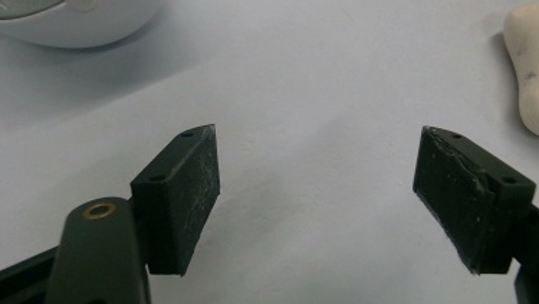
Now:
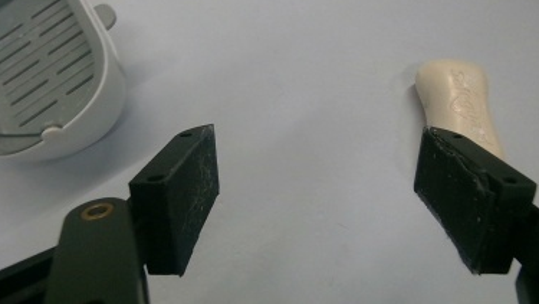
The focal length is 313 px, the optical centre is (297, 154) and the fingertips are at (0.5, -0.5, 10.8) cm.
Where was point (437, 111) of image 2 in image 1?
out of view
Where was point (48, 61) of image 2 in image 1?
out of view
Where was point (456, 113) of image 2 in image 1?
out of view
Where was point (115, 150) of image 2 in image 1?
[145, 57]
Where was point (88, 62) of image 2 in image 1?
out of view
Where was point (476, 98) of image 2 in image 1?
out of view
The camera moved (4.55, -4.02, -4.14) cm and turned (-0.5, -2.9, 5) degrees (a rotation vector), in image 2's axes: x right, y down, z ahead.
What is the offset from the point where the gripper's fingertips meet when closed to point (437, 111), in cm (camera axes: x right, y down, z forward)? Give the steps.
In image 1: out of view, so can't triangulate
Depth by eye ≈ 20.7 cm
Right of the camera = (x - centre x) × depth / focal length = (437 - 297) × 20.7 / 313 = 9.3 cm
Down from the camera = (y - centre y) × depth / focal length = (111 - 154) × 20.7 / 313 = -2.8 cm
Offset = (right, down, depth) - fingertips = (9.3, -2.8, 20.7) - (0.5, -0.5, 10.8) = (8.8, -2.3, 9.9) cm
Would closing now pinch that exact spot? no
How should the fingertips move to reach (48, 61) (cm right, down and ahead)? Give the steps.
In image 1: out of view, so can't triangulate
Depth by eye ≈ 18.4 cm
Right of the camera ≈ -14.8 cm
Down from the camera ≈ -5.5 cm
Offset = (right, down, depth) - fingertips = (-14.8, -5.5, 18.4) - (0.5, -0.5, 10.8) = (-15.3, -5.0, 7.6) cm
Would closing now pinch that exact spot? no
